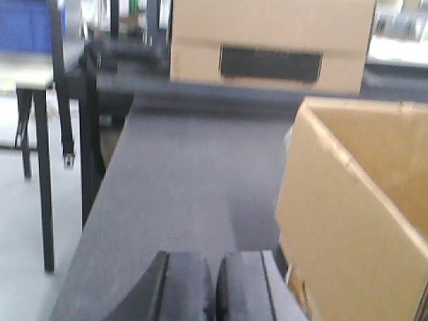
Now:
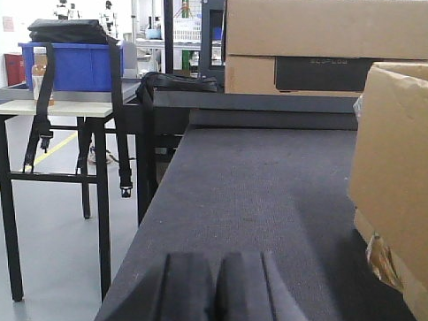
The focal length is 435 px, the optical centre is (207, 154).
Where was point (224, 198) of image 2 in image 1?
[163, 206]
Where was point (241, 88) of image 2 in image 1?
[187, 71]
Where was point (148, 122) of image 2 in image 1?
[91, 94]
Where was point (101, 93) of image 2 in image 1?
[41, 54]
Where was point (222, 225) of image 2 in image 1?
[160, 240]
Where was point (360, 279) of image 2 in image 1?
hidden
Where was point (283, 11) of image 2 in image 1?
[230, 1]
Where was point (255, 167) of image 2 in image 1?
[195, 166]
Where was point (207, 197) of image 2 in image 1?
[147, 204]
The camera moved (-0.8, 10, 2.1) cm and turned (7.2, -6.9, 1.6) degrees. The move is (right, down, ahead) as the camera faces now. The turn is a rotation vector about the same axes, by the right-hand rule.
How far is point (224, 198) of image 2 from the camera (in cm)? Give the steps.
Match in image 1: (163, 206)
Lens distortion: small
Without the rotation = (163, 206) rotated by (-7.2, 6.9, -1.6) degrees = (217, 263)
Disparity in y = 263 - 198 = 65 px
Pixels from centre = 263 - 154 = 109 px
Depth = (focal length × move down - pixels from centre × move ahead) / disparity = (435 × 10 - 109 × 2.1) / 65 = (4350 - 228.9) / 65 = 4121.1 / 65 = 63.4 cm
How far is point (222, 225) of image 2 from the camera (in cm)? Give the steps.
Match in image 1: (160, 240)
Lens distortion: small
Without the rotation = (160, 240) rotated by (-7.2, 6.9, -1.6) degrees = (215, 299)
Disparity in y = 299 - 225 = 74 px
Pixels from centre = 299 - 154 = 145 px
Depth = (focal length × move down - pixels from centre × move ahead) / disparity = (435 × 10 - 145 × 2.1) / 74 = (4350 - 304.5) / 74 = 4045.5 / 74 = 54.7 cm
